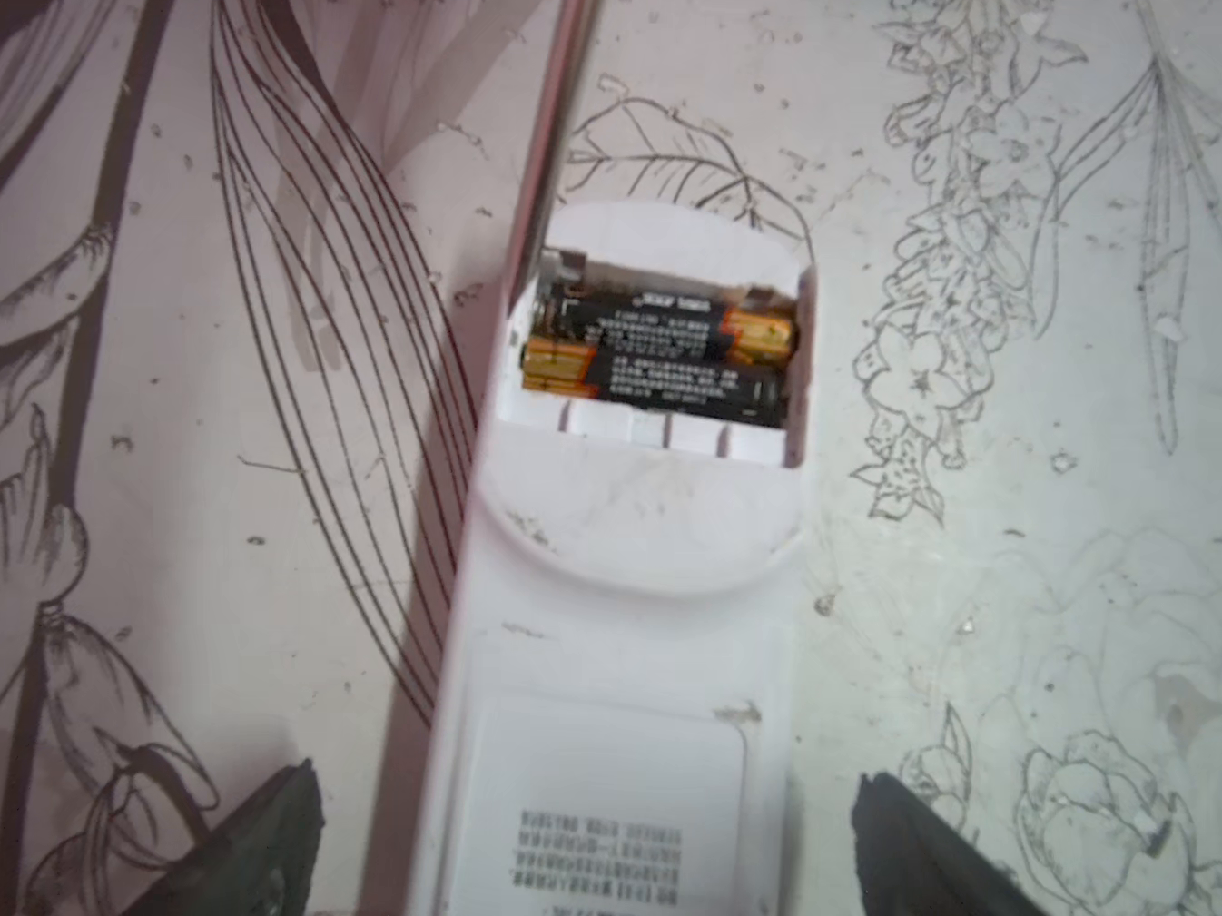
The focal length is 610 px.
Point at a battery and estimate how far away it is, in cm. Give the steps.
Position in the image: (729, 391)
Opposite edges: (521, 360), (785, 399)
Apparent size = sqrt((785 - 521)^2 + (399 - 360)^2) = 267 px
True size: about 4.5 cm
Depth = focal length * true size / apparent size = 610 * 4.5 / 267 = 10.3 cm
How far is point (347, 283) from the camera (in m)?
0.120
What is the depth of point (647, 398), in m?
0.103
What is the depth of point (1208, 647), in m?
0.114
